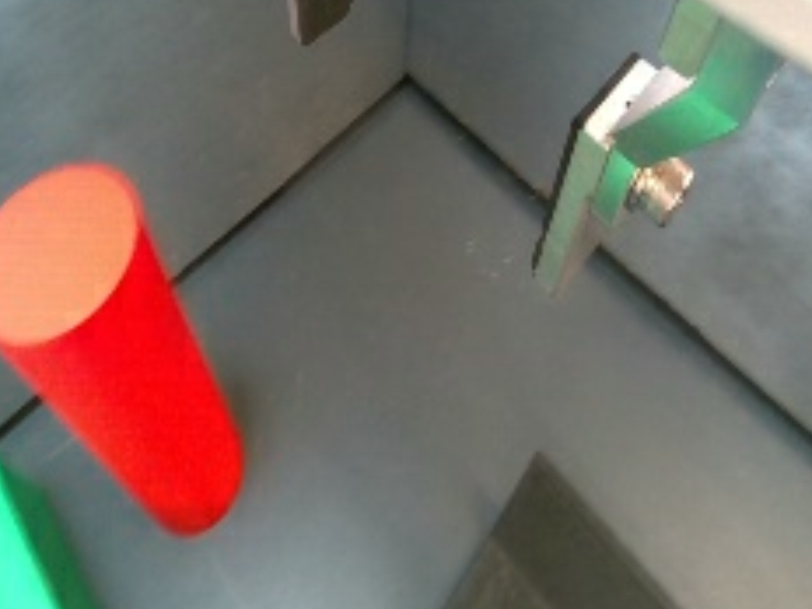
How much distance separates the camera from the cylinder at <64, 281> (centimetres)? 16.0 centimetres
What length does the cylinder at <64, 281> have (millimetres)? 143 millimetres
